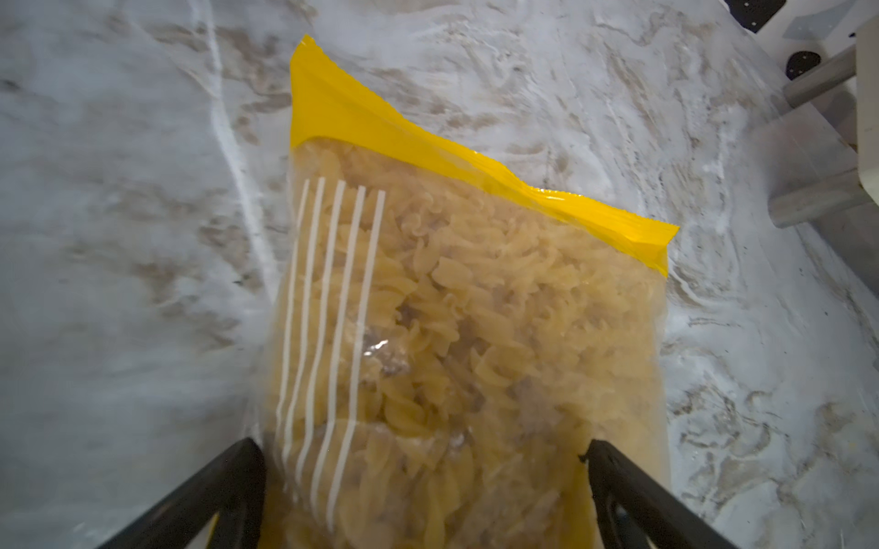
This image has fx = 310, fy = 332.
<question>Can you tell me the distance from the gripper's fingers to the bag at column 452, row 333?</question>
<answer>41 millimetres.</answer>
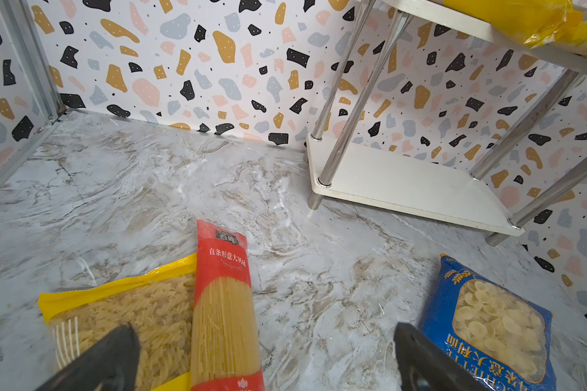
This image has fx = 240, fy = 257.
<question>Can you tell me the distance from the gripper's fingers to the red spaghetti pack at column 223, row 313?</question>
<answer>213 millimetres.</answer>
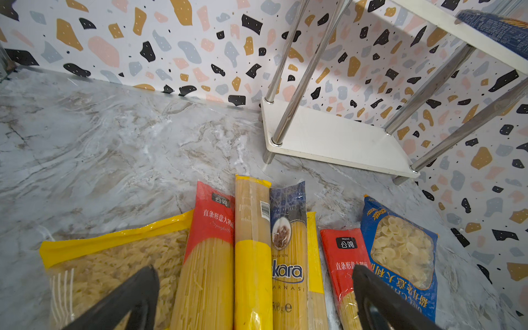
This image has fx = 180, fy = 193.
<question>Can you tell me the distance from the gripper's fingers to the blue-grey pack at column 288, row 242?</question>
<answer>224 millimetres.</answer>
